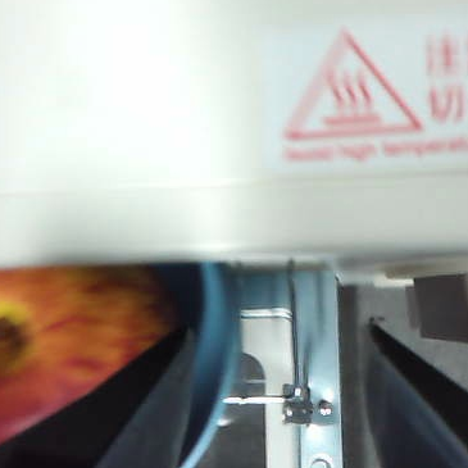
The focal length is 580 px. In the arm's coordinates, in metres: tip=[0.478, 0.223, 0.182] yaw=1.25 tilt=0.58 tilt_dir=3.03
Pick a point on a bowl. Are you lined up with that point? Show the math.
Bowl: at (214, 371)
Spot straight below the gripper: (317, 340)
Offset right in the picture ≈ -0.024 m
Offset up in the picture ≈ -0.009 m
Picture right, in the arm's axes = (cos(yaw), sin(yaw)) = (cos(1.25), sin(1.25)) = (0.315, 0.949)
Picture up, in the arm's axes = (-sin(yaw), cos(yaw)) = (-0.949, 0.315)
Move = offset right · picture right + offset up · picture up = -0.024 · (0.315, 0.949) + (-0.009) · (-0.949, 0.315) = (0.001, -0.026) m
New position = tip + move = (0.478, 0.223) + (0.001, -0.026) = (0.479, 0.197) m
Distance to move = √(0.001² + (-0.026)²) = 0.026 m
Lined up (within 0.02 m)? 0.026 ≥ 0.02, so no
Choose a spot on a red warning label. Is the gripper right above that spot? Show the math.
Red warning label: at (451, 95)
Spot straight below the gripper: (317, 340)
Offset right in the picture ≈ 0.032 m
Offset up in the picture ≈ 0.038 m
Picture right, in the arm's axes = (cos(yaw), sin(yaw)) = (cos(1.25), sin(1.25)) = (0.315, 0.949)
Picture up, in the arm's axes = (-sin(yaw), cos(yaw)) = (-0.949, 0.315)
Move = offset right · picture right + offset up · picture up = 0.032 · (0.315, 0.949) + 0.038 · (-0.949, 0.315) = (-0.026, 0.042) m
New position = tip + move = (0.478, 0.223) + (-0.026, 0.042) = (0.452, 0.265) m
Distance to move = √((-0.026)² + 0.042²) = 0.049 m
Lined up (within 0.02 m)? 0.049 ≥ 0.02, so no
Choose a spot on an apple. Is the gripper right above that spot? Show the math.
Apple: at (28, 351)
Spot straight below the gripper: (317, 340)
Offset right in the picture ≈ -0.070 m
Offset up in the picture ≈ -0.004 m
Picture right, in the arm's axes = (cos(yaw), sin(yaw)) = (cos(1.25), sin(1.25)) = (0.315, 0.949)
Picture up, in the arm's axes = (-sin(yaw), cos(yaw)) = (-0.949, 0.315)
Move = offset right · picture right + offset up · picture up = -0.070 · (0.315, 0.949) + (-0.004) · (-0.949, 0.315) = (-0.018, -0.068) m
New position = tip + move = (0.478, 0.223) + (-0.018, -0.068) = (0.460, 0.155) m
Distance to move = √((-0.018)² + (-0.068)²) = 0.070 m
Lined up (within 0.02 m)? 0.070 ≥ 0.02, so no
